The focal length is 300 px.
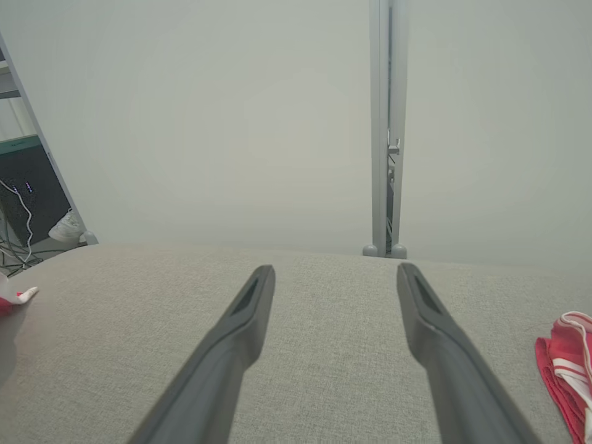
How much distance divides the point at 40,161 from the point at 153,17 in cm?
130.1

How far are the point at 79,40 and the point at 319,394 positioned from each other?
96.9cm

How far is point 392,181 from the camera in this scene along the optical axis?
2.280 feet

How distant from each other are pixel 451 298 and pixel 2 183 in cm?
195.3

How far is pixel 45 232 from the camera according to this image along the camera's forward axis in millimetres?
1648

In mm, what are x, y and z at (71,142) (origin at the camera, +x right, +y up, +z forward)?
(-639, 226, 954)

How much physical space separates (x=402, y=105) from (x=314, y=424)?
59.6 centimetres

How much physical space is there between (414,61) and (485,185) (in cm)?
29.2

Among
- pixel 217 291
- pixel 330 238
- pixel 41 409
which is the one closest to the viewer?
pixel 41 409

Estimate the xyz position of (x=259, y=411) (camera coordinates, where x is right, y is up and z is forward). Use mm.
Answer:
(-32, -159, 249)

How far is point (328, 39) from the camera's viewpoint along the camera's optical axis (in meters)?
0.618

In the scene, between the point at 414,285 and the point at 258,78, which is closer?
the point at 414,285

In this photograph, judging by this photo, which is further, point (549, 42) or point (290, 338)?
point (549, 42)

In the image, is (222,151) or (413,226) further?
(222,151)

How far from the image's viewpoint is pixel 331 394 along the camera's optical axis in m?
0.250

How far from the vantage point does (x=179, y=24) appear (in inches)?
27.90

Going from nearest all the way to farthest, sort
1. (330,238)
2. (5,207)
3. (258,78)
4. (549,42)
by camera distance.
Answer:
(549,42) → (258,78) → (330,238) → (5,207)

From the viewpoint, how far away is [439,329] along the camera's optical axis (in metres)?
0.074

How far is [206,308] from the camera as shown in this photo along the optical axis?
387 mm

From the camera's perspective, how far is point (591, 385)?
0.196 meters

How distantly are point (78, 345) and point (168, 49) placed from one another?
65.0 centimetres

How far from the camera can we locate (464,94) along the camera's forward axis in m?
0.571

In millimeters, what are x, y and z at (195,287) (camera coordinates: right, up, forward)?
(-140, -93, 439)
